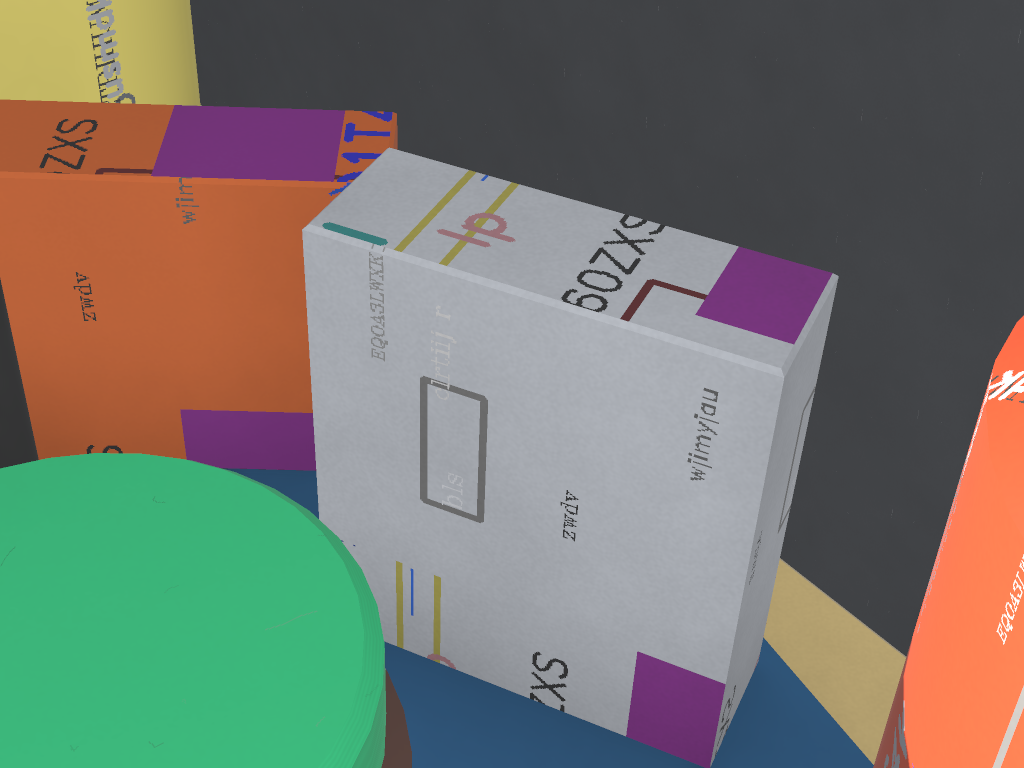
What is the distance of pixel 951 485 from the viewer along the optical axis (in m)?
0.692

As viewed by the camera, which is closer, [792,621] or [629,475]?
[629,475]

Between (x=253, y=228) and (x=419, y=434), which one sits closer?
(x=419, y=434)

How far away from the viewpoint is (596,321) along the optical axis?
22.0cm

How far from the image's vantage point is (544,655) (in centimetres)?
26.9

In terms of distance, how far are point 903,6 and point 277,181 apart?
40.2 centimetres

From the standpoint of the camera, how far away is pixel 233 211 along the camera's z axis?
11.05 inches

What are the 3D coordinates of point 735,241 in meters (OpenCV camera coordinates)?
(0.106, -0.068, 0.742)

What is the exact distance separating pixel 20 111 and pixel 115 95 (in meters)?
0.054

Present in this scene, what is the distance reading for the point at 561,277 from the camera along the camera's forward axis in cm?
22.7

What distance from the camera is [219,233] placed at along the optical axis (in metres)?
0.284

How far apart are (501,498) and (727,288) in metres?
0.052

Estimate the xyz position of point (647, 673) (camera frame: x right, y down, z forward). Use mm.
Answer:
(23, 48, 259)

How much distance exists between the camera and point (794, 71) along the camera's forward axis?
669mm

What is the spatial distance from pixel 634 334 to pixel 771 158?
1.644 ft

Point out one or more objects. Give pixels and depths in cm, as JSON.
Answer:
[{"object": "box", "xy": [170, 272], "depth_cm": 28.9}]

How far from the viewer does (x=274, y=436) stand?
315mm
